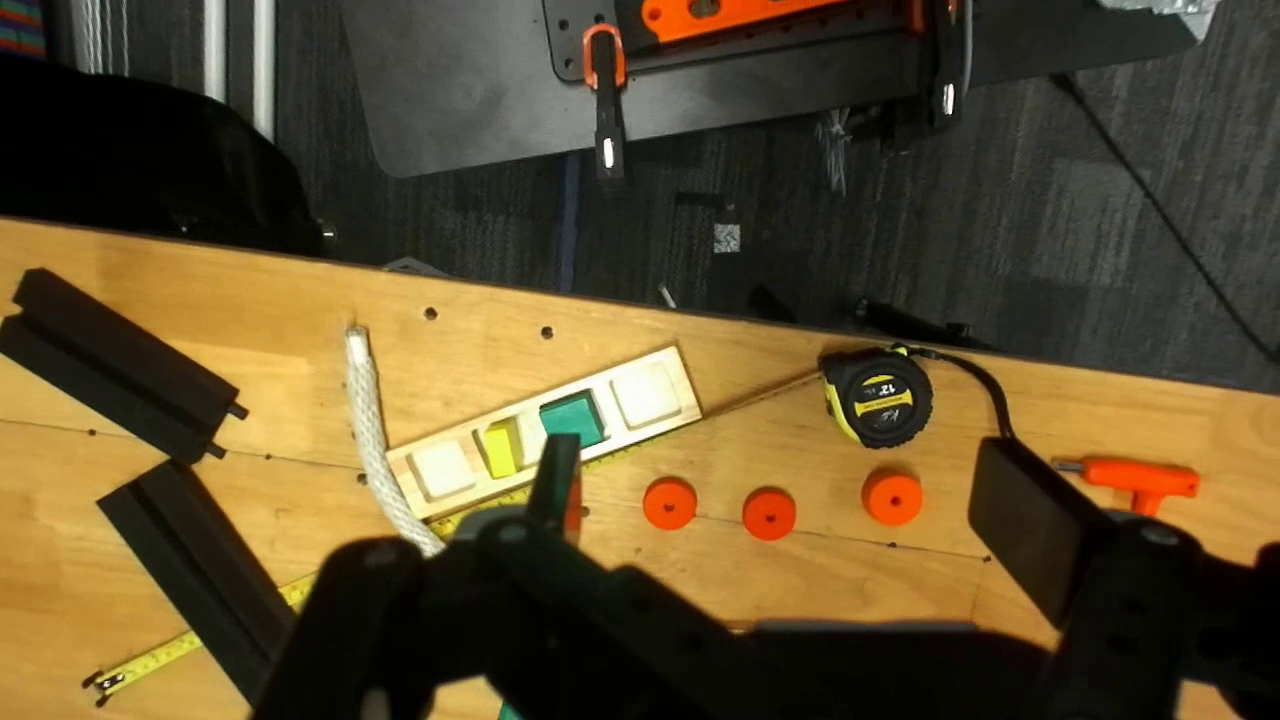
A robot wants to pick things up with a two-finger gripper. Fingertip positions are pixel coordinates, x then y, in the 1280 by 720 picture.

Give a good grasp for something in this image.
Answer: [[812, 410], [933, 377]]

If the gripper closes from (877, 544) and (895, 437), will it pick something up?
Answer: No

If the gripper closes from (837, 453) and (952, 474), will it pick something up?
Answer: No

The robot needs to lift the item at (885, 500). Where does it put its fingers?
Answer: [[853, 516], [925, 467]]

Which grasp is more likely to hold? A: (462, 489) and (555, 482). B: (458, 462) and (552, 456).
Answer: B

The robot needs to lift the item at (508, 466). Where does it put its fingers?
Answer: [[475, 449], [536, 450]]

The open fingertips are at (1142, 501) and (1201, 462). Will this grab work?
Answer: No

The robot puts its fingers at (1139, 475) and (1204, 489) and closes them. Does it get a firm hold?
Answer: No

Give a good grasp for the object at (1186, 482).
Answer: [[1119, 516], [1140, 445]]

